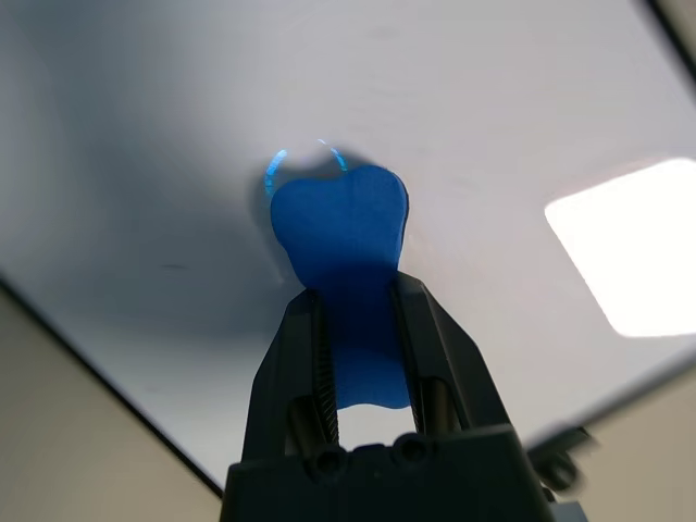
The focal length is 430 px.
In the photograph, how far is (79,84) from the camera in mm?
136

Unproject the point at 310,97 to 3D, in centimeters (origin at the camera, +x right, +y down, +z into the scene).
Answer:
(-1.0, -5.4, 14.0)

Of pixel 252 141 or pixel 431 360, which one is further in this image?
pixel 252 141

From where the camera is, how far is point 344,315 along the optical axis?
0.134 m

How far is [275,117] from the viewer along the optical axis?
0.468 ft

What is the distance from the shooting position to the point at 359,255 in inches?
5.06

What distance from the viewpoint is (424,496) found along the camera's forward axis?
62 mm

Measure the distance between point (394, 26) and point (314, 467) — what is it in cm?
12.6

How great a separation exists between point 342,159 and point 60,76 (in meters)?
0.094

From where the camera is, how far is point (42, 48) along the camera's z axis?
13.1cm

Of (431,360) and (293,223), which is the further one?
(293,223)

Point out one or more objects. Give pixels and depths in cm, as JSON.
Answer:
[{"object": "blue eraser", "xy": [336, 234], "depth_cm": 12.7}]

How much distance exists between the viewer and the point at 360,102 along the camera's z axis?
0.465 feet

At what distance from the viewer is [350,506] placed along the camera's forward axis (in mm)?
63

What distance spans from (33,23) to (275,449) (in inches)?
5.62

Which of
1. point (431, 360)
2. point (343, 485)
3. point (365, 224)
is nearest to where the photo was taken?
point (343, 485)

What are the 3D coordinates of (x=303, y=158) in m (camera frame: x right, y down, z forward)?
(-0.013, -0.036, 0.149)
